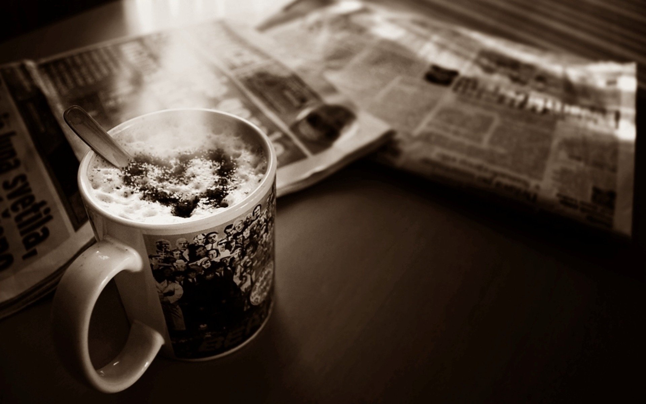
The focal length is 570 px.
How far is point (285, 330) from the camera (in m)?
0.300
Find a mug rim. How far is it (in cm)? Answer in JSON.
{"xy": [189, 222], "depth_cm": 22.3}
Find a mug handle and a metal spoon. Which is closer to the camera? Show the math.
Mug handle: at (80, 312), depth ≈ 21.5 cm
Metal spoon: at (96, 136), depth ≈ 24.4 cm
Compare the depths: 21.5 < 24.4
Closer: mug handle
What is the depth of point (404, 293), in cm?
32.3
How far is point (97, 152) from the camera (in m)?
0.245
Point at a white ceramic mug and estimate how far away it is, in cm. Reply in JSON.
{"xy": [161, 254], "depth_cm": 23.1}
